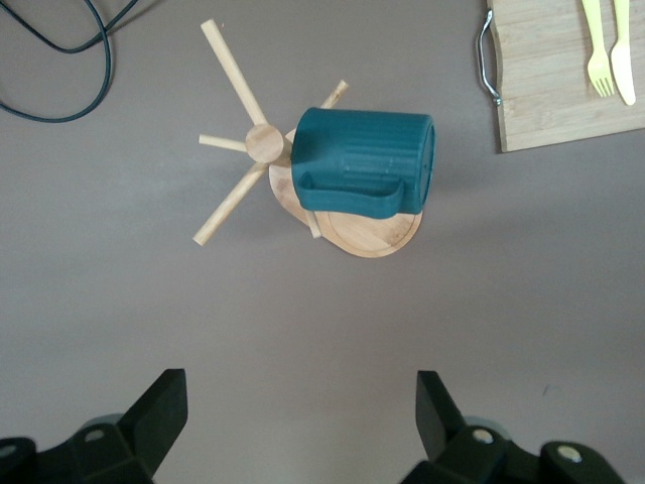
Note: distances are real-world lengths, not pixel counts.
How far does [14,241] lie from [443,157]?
0.613 metres

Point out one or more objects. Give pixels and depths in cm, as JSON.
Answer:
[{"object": "cup", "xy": [367, 157], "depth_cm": 27.9}]

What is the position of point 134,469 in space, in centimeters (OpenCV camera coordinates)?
(-4.2, 4.8, 8.4)

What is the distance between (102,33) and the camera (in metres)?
0.492

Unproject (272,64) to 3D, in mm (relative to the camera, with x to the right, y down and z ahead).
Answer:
(-70, -239, 510)

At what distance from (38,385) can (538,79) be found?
830 mm

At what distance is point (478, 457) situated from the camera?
96mm

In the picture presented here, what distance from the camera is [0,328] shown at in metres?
0.572

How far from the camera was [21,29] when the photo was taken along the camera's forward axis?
503 mm

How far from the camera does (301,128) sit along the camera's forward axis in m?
0.297

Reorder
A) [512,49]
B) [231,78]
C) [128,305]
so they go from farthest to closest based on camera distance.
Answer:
[128,305]
[512,49]
[231,78]

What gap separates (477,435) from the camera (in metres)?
0.106

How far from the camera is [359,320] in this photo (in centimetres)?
56.8

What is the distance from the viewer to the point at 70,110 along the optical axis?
0.520m

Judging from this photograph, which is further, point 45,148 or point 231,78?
point 45,148

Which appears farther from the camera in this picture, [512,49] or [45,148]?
[45,148]

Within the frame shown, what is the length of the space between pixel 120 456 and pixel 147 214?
1.643ft

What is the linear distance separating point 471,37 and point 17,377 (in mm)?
808
